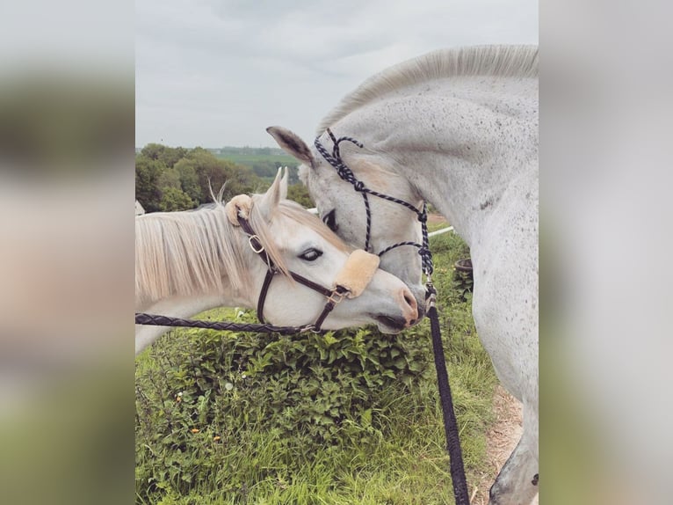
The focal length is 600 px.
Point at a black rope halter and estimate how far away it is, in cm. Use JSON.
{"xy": [365, 192], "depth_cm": 209.1}
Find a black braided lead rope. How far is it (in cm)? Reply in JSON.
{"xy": [218, 325], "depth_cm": 177.5}
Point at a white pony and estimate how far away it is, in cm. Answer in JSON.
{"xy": [238, 274], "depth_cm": 192.8}
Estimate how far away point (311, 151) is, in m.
2.19
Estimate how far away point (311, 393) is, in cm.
270.3
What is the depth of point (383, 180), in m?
2.09
